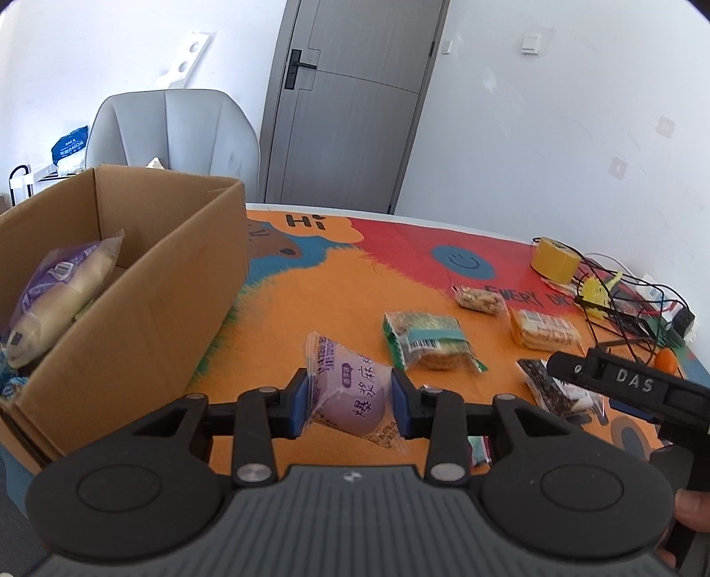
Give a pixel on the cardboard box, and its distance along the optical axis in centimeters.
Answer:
(147, 284), 11.2 centimeters

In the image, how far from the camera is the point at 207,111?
27.48 inches

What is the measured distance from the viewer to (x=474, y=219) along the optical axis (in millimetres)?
1258

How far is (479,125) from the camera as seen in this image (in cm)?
118.5

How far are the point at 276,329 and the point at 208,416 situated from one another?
159mm

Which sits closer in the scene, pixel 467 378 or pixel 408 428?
pixel 408 428

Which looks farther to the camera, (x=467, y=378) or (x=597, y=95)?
(x=597, y=95)

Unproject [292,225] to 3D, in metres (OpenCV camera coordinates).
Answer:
(-0.074, -0.090, 0.404)

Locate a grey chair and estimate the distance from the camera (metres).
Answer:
[173,133], 0.670 metres

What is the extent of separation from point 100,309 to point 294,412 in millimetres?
74

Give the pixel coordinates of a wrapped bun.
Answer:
(58,293)

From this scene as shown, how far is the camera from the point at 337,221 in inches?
17.57

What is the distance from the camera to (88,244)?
18.2 cm

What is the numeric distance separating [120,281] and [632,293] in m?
0.827

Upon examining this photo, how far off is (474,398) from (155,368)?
0.684 feet

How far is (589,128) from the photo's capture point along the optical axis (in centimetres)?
67.6

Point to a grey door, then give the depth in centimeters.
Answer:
[351,102], 156.7 centimeters

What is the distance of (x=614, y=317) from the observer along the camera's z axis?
39.6cm

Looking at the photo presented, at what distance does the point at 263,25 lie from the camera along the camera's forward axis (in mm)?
1201

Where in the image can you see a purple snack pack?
(351, 391)

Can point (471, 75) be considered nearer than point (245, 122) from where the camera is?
No

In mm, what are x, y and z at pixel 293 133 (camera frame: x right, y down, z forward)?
(-310, -880, 1603)
